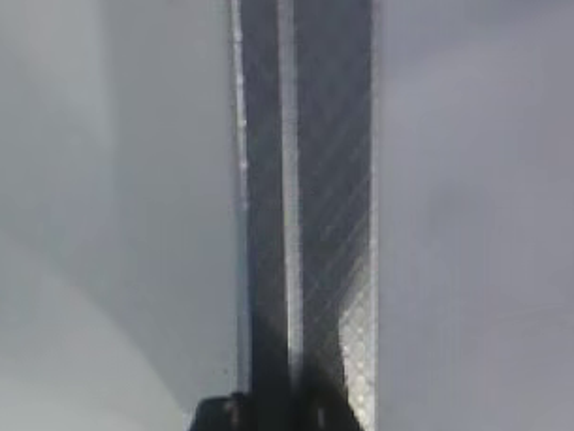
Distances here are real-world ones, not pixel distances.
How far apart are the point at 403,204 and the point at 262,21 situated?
0.025 m

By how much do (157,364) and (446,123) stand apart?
0.046 meters

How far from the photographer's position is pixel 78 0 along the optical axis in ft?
0.323

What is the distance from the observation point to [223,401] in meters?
0.114

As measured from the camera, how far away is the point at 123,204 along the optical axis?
4.16 inches

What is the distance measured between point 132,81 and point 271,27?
16mm

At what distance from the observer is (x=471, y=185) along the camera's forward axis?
10.2 cm

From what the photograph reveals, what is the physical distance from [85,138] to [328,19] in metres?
0.030

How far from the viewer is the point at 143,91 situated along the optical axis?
0.321 ft

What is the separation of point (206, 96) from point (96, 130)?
0.014 metres

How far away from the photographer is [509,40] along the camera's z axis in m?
0.097

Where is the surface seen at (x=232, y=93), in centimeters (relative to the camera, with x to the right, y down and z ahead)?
(-0.6, -1.3, 9.7)

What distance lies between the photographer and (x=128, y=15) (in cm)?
9.5

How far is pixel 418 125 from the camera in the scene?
9.9cm

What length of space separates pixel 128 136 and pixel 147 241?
13 mm

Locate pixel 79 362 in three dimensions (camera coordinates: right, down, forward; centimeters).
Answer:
(-2.5, 1.8, 11.3)

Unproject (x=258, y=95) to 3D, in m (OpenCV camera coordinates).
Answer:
(-0.003, -0.013, 0.097)

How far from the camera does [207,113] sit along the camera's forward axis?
9.8 centimetres
